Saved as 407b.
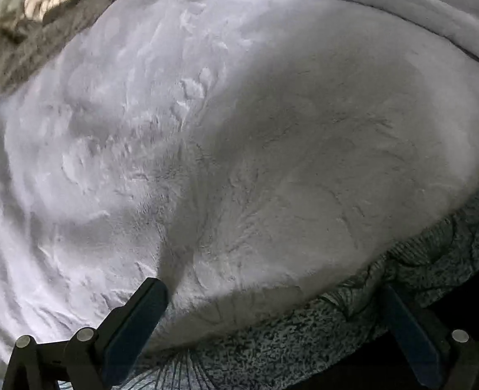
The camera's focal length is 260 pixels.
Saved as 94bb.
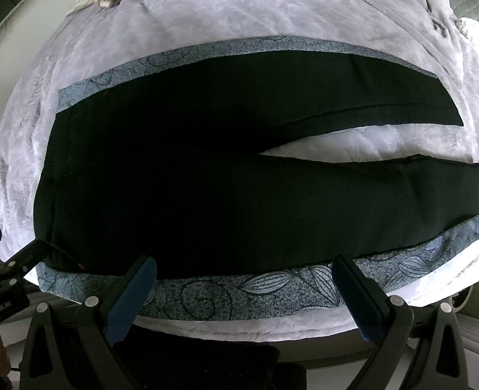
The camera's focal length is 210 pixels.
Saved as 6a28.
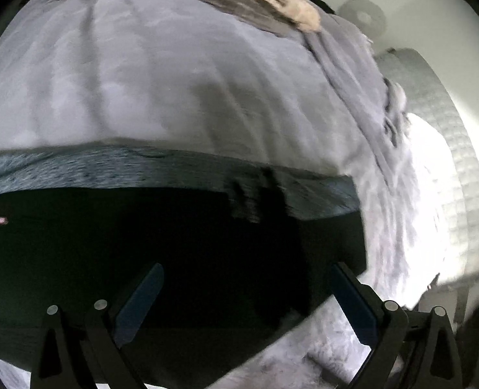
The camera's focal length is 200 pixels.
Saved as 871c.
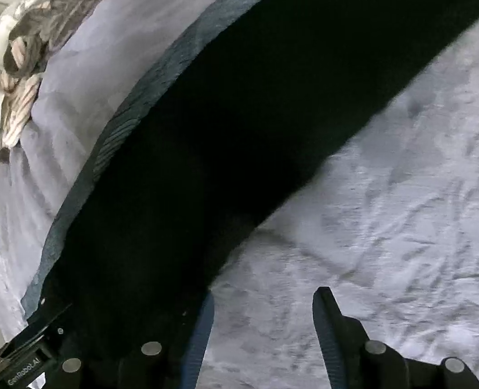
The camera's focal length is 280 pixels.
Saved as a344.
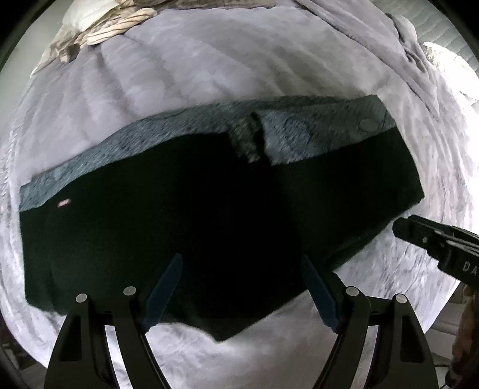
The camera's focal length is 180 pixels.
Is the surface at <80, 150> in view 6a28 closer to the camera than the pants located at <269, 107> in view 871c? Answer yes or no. yes
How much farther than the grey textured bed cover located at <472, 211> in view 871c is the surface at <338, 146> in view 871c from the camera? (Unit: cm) 4.6cm
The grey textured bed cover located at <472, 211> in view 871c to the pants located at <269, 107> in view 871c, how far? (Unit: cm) 13.5cm
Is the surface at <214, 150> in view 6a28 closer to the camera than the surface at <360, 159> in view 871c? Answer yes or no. no
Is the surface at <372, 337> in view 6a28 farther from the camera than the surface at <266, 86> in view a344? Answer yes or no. no
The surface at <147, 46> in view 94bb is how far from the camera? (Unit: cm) 27.1cm
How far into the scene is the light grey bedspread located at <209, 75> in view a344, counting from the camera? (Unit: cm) 17.9cm
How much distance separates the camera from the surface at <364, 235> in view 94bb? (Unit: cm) 17.8cm
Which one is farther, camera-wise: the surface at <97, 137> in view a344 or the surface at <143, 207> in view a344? the surface at <97, 137> in view a344
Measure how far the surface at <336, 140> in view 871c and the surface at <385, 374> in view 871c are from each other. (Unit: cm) 12.4cm
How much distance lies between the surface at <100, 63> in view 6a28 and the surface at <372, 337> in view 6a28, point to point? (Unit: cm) 27.5cm
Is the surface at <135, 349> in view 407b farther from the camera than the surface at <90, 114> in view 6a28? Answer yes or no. no
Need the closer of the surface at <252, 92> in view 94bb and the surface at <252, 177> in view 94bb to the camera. the surface at <252, 177> in view 94bb
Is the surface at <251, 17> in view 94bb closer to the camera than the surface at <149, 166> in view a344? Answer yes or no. no
